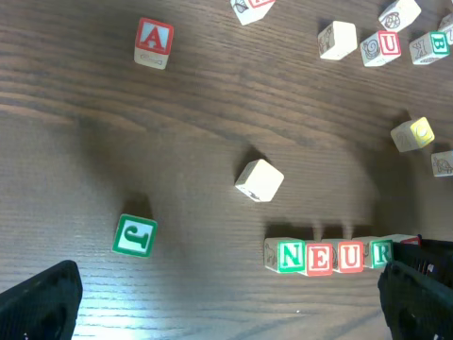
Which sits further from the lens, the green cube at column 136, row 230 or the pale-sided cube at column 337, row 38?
The pale-sided cube
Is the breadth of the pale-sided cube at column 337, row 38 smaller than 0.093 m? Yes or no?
Yes
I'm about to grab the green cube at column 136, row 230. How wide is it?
2.9 cm
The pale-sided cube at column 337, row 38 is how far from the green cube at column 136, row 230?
28.7 cm
